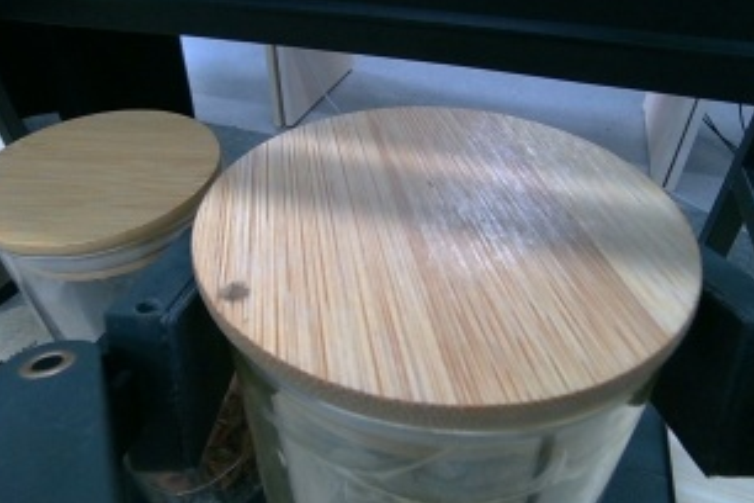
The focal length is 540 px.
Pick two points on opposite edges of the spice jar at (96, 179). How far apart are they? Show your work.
Actual span: about 6.4 cm
Opposite edges: (18, 279), (151, 111)
Apparent span = sqrt((151 - 18)^2 + (279 - 111)^2) = 214 px
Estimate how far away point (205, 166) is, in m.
0.15
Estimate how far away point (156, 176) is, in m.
0.15
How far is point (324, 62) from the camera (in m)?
1.92
